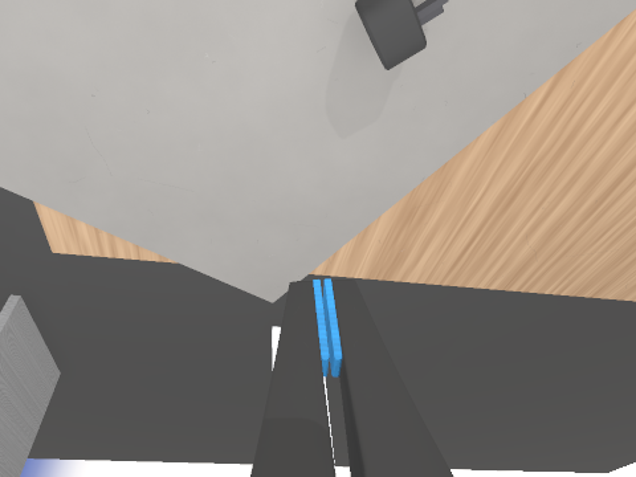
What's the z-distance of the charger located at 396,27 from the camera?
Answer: About 0.22 meters from the camera.
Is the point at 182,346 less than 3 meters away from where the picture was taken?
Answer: yes
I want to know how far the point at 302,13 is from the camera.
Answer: Approximately 0.24 meters.
